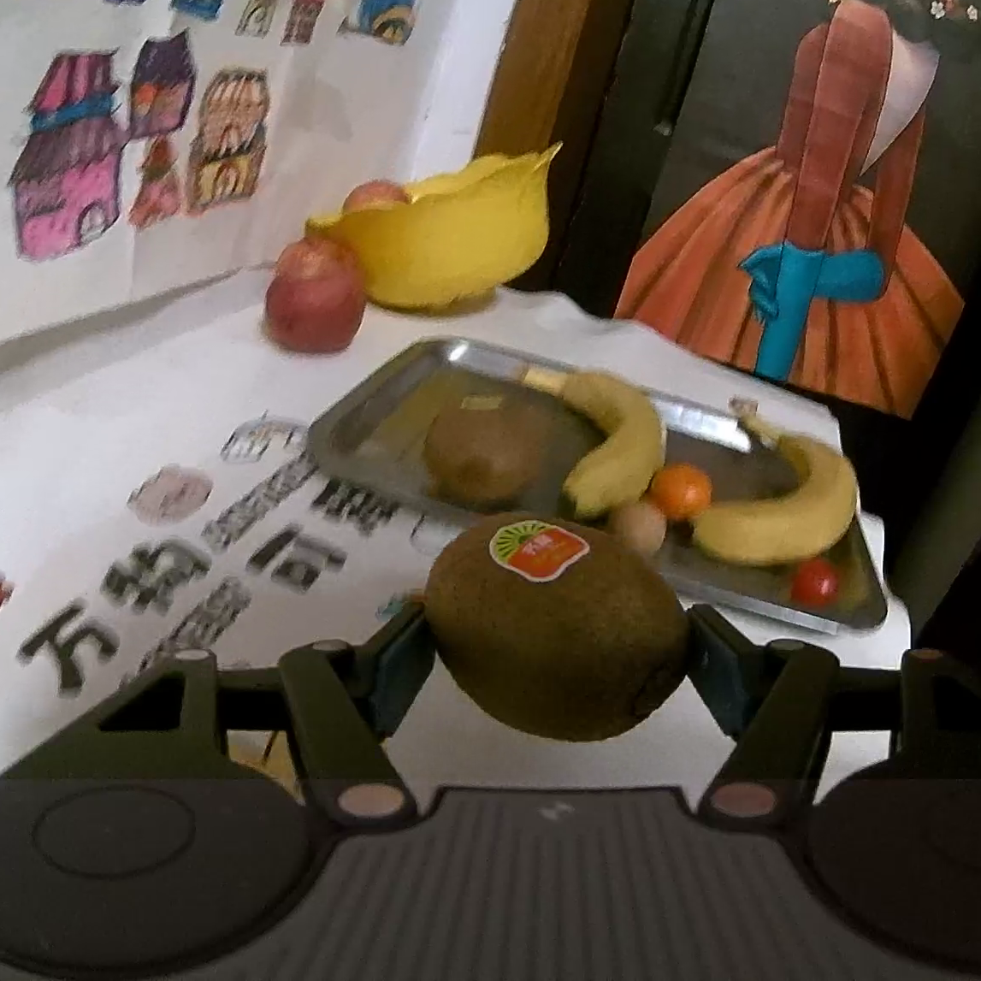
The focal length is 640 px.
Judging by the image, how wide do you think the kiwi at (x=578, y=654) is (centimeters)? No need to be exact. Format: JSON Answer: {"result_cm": 6}
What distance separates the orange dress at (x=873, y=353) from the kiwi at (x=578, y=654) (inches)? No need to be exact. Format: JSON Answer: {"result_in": 40}
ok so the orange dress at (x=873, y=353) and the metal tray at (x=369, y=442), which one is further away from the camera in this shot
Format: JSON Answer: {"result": "orange dress"}
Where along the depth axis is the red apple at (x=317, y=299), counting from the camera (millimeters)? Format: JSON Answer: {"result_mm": 372}
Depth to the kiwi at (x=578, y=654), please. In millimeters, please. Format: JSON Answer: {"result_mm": 118}
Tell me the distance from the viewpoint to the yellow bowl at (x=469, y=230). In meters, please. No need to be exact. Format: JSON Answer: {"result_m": 0.45}
